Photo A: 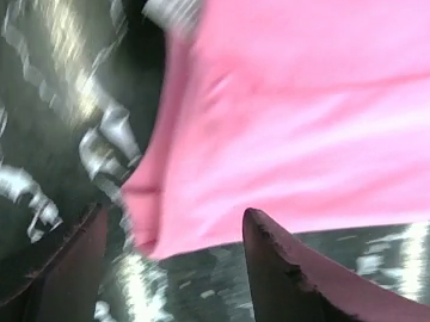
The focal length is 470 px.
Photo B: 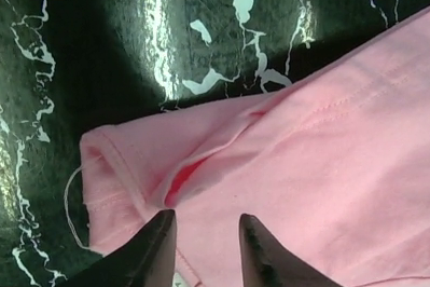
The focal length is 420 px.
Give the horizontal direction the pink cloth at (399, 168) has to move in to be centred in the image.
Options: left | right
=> left
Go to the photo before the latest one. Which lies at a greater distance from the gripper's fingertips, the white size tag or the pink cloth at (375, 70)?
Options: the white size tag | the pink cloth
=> the pink cloth
